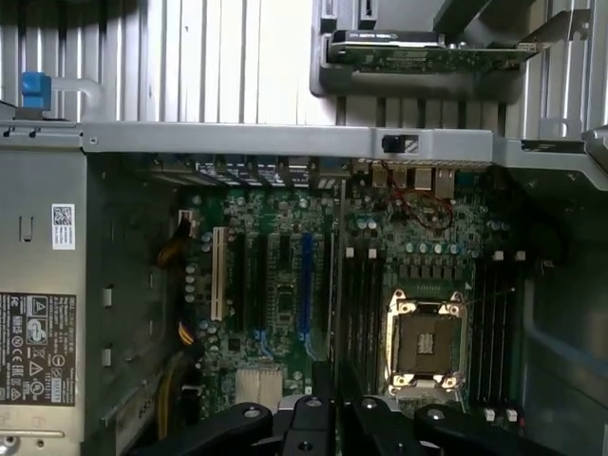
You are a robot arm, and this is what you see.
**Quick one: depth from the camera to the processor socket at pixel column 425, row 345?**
Around 35.6 cm.

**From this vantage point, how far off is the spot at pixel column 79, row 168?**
Around 20.7 cm.

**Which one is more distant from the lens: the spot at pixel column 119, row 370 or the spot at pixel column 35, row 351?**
The spot at pixel column 119, row 370.

